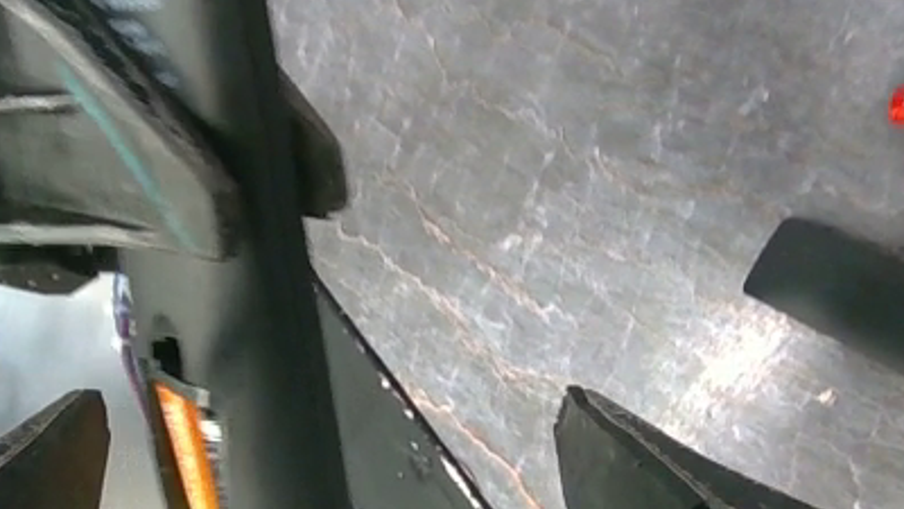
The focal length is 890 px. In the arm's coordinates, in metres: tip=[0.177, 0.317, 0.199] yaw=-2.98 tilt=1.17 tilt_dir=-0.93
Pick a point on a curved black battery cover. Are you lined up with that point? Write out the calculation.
Curved black battery cover: pixel (891, 311)
Spot straight below the gripper: (764, 387)
Error right in the picture ~ 0.040 m
Error up in the picture ~ 0.021 m
Picture right, in the arm's axes = (cos(yaw), sin(yaw)) = (cos(-2.98), sin(-2.98)) = (-0.987, -0.161)
Picture up, in the arm's axes = (-sin(yaw), cos(yaw)) = (0.161, -0.987)
Move = error right * picture right + error up * picture up = 0.040 * (-0.987, -0.161) + 0.021 * (0.161, -0.987) = (-0.036, -0.027) m
Target = tip + move = (0.177, 0.317) + (-0.036, -0.027) = (0.141, 0.290) m
Distance to move = sqrt((-0.036)**2 + (-0.027)**2) = 0.045 m
Lined up (within 0.02 m)? 0.045 >= 0.02, so no
